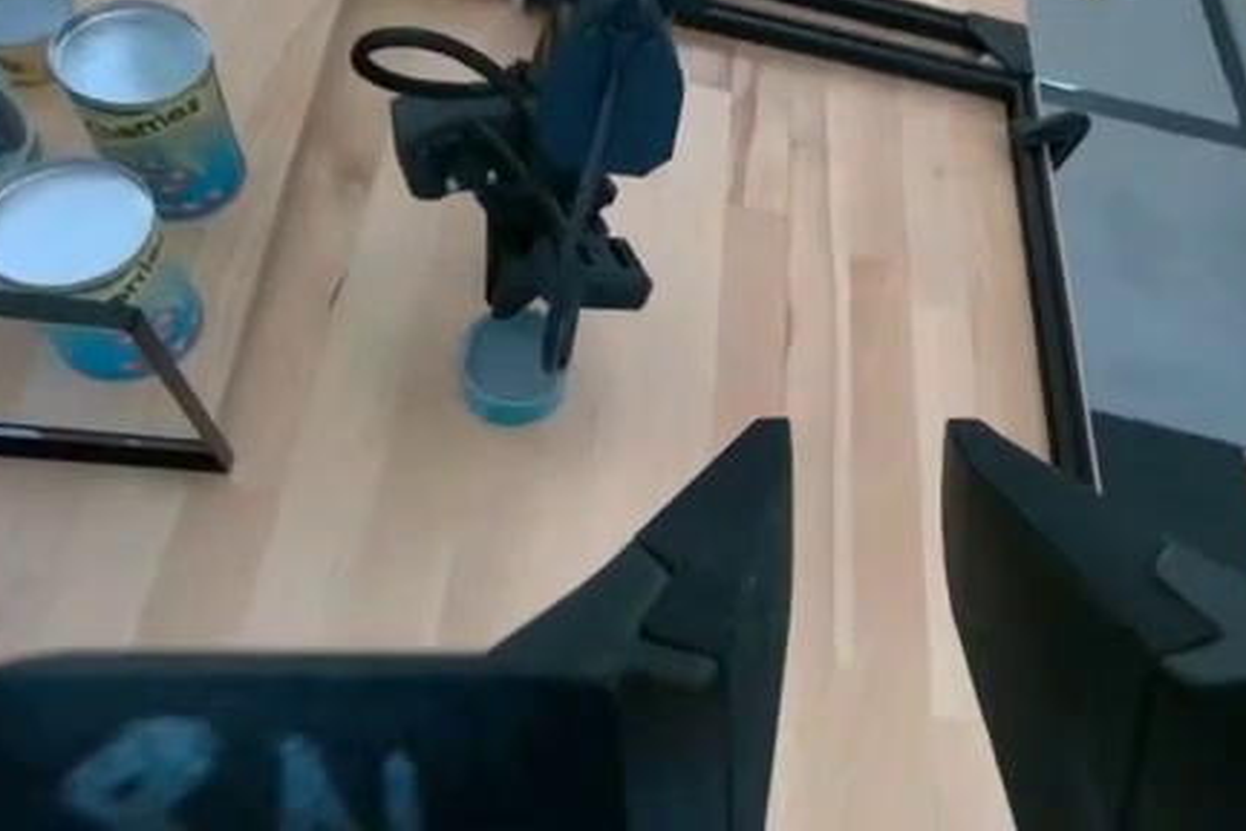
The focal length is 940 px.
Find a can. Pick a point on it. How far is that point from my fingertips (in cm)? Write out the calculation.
Where the fingertips would meet: at (852, 465), depth ~ 10.9 cm
Can: at (134, 53), depth ~ 45.5 cm
Forward = object depth - fingertip depth = 45.5 - 10.9 = 34.6 cm
Right of the fingertips ~ -32.0 cm
Down from the fingertips ~ -14.3 cm
Straight-line distance = sqrt(forward**2 + right**2 + down**2) = sqrt(34.6**2 + (-32.0)**2 + (-14.3)**2) = 49.3 cm
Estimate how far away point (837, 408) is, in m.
0.63
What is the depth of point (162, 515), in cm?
48.7
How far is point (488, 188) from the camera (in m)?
0.46
